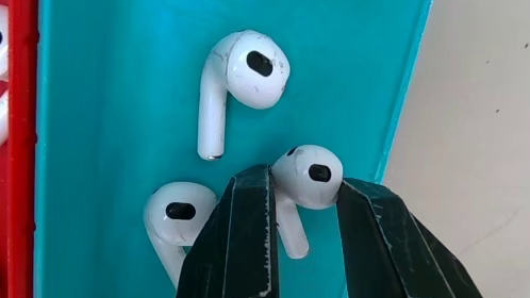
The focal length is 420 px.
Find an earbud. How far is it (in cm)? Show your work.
Pixel: (246, 65)
Edges: (199, 119), (275, 45)
Size in the image = sqrt((275 - 199)**2 + (119 - 45)**2) = 106 px
True size ~ 2.4 cm
Distance = focal length * true size / size in the image = 420 * 2.4 / 106 = 9.5 cm
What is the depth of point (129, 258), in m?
0.11
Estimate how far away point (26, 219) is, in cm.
7.2
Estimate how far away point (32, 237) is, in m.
0.07
